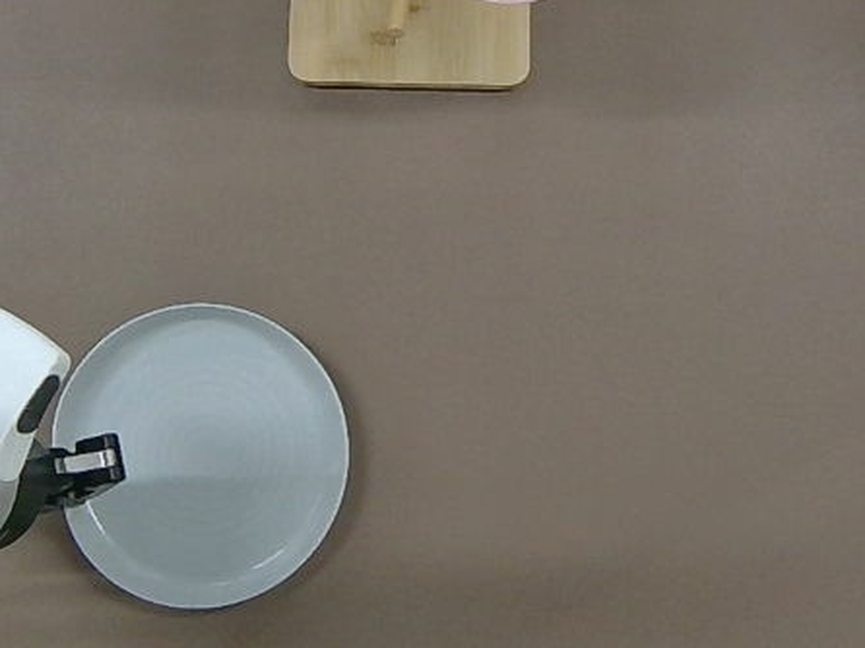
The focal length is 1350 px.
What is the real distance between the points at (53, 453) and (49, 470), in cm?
1.5
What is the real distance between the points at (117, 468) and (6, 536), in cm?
7.6
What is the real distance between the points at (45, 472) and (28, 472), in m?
0.021
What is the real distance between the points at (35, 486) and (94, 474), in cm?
6.1
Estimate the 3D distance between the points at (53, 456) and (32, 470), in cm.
3.3
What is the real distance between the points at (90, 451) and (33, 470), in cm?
5.4
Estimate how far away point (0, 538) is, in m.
0.685
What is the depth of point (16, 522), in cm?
68.6
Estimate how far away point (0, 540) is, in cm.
68.8
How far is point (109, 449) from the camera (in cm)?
75.1
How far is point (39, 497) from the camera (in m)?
0.700
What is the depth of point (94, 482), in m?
0.753
